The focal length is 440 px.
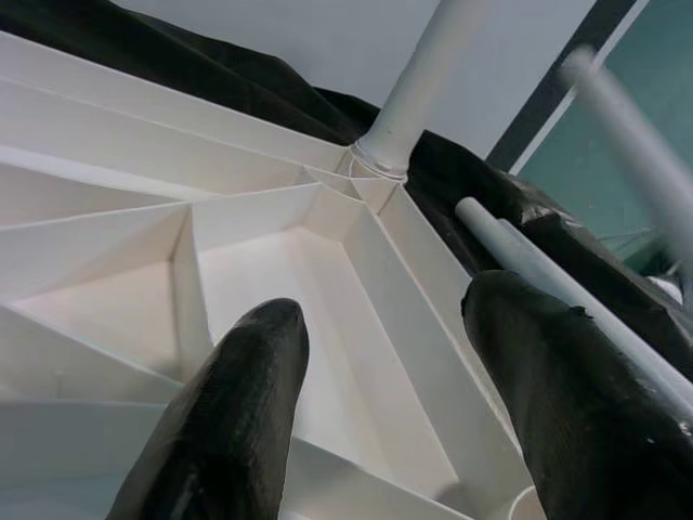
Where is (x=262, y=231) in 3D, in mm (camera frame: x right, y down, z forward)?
(-52, -16, 251)

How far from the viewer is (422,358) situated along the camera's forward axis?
0.223 meters

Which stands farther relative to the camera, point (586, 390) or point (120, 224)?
point (120, 224)

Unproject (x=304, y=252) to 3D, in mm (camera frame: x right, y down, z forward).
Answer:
(-29, -3, 265)

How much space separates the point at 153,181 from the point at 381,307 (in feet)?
0.478

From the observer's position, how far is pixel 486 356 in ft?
0.309

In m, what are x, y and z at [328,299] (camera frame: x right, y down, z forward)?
(-0.013, 0.023, 0.242)

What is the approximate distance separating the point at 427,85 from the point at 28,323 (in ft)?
0.892

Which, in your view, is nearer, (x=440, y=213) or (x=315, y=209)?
(x=315, y=209)

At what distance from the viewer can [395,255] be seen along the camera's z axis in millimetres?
260

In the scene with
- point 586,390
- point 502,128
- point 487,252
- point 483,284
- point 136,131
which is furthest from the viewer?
point 502,128

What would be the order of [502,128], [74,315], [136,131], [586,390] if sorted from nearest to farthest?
[586,390] < [74,315] < [136,131] < [502,128]

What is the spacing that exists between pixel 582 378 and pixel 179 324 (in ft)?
0.514

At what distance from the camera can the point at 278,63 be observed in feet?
1.452

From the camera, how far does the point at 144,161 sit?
9.11 inches

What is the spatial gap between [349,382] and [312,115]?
30.8cm

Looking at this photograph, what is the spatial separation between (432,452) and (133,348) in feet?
0.438

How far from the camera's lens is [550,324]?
0.073m

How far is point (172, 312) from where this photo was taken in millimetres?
182

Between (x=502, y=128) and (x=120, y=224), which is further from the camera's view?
(x=502, y=128)

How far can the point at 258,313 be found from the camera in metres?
0.089

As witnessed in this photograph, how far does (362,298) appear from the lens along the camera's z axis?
25.7cm

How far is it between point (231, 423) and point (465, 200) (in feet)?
1.313
